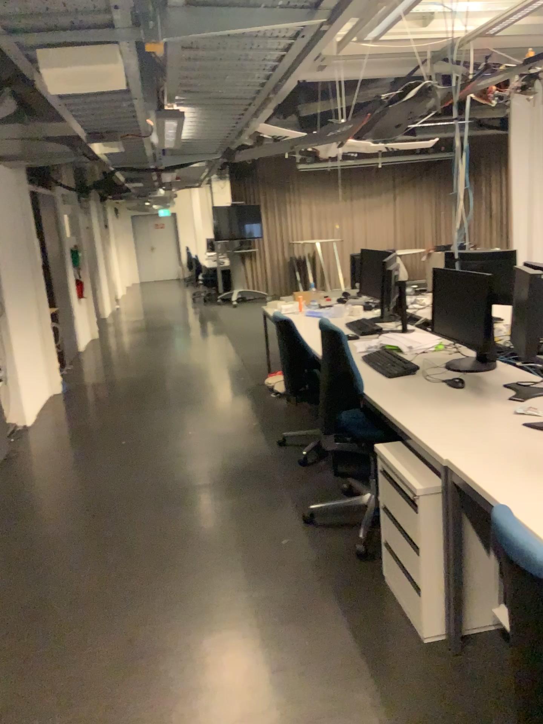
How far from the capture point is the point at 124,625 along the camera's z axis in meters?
2.41

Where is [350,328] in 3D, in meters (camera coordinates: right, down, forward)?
(0.56, -0.18, 4.24)

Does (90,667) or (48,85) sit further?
(90,667)

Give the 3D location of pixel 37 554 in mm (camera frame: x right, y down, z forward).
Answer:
(-1163, 997, 3010)

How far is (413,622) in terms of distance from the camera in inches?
89.1

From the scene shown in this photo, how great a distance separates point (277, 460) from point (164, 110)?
2.21m

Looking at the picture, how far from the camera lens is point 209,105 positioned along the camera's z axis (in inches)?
126

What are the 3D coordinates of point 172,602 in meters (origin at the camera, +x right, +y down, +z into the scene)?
(-0.41, 1.04, 2.52)

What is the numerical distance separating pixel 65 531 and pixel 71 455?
116 centimetres

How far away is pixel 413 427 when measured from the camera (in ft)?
7.53

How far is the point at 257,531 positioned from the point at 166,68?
2.15 m

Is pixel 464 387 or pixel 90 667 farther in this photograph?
pixel 464 387

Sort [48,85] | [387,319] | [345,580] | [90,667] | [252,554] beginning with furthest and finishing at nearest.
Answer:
[387,319], [252,554], [345,580], [90,667], [48,85]

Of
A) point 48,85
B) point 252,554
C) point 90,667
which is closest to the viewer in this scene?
point 48,85

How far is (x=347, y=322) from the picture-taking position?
4469mm

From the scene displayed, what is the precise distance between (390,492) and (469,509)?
53 cm

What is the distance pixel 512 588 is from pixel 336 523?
171 centimetres

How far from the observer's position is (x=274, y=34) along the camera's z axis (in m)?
2.05

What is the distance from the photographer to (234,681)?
6.81ft

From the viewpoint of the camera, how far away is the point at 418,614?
2.23 meters

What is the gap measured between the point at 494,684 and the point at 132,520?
1.99m

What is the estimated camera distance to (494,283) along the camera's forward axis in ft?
8.91
